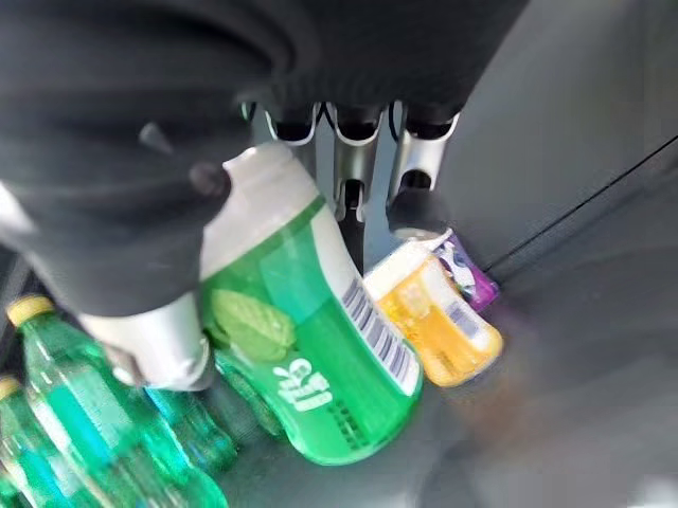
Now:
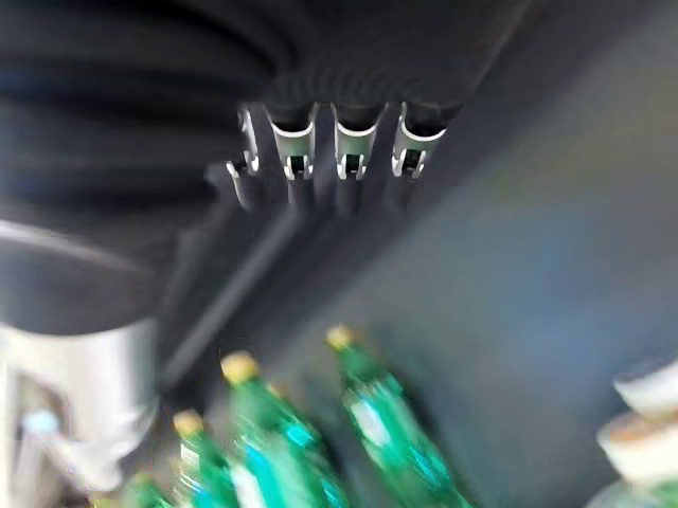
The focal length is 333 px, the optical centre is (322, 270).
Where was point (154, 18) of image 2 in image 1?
on the gripper
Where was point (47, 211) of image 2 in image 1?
on the gripper
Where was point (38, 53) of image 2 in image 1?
on the gripper
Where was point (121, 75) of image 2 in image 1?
on the gripper
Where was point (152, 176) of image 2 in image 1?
on the gripper
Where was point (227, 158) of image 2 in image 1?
on the gripper
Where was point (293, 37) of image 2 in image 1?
on the gripper
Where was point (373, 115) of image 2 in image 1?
on the gripper
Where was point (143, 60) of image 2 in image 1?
on the gripper
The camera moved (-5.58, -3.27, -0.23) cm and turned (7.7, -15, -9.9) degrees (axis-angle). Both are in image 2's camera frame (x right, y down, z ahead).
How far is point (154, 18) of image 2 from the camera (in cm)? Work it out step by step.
Same point in image 1: it moves with the camera, so can't triangulate
Depth by eye ≈ 4.1 cm
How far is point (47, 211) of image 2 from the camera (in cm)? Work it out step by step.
Same point in image 1: it moves with the camera, so can't triangulate
Depth by eye ≈ 5.4 cm
